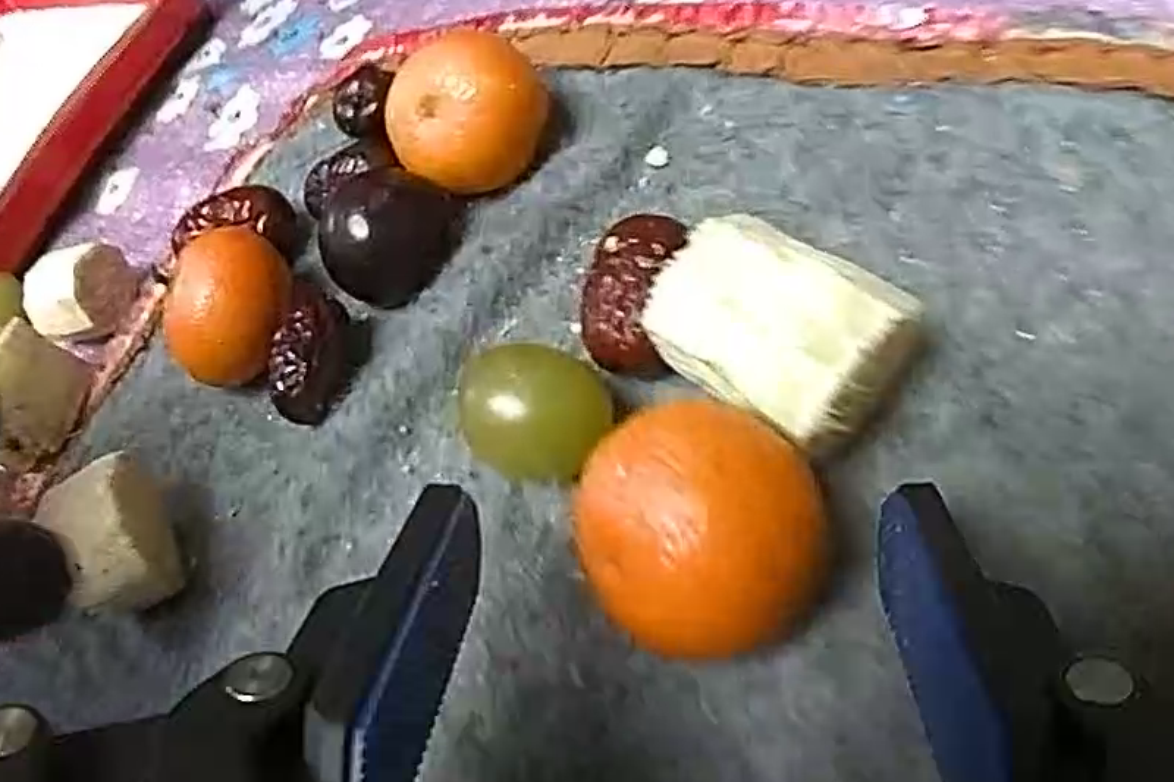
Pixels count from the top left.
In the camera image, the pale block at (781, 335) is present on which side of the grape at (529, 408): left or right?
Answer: right
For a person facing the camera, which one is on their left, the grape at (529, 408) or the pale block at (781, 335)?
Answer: the pale block
